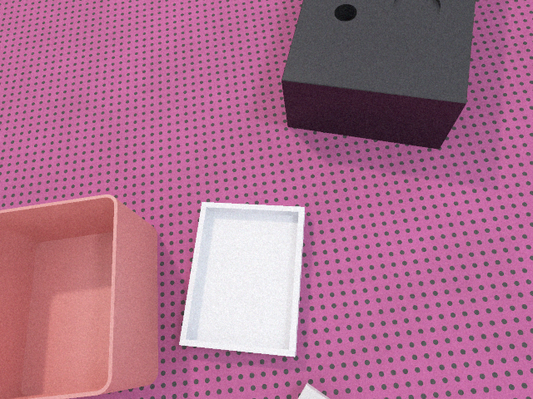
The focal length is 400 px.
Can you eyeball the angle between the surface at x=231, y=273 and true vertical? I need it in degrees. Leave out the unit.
90
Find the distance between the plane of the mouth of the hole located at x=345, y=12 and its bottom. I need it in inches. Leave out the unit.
0.4
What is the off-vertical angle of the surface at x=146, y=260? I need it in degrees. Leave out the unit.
0
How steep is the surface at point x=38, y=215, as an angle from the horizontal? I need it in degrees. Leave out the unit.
90
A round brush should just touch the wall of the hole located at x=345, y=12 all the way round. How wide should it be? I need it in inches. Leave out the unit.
0.7
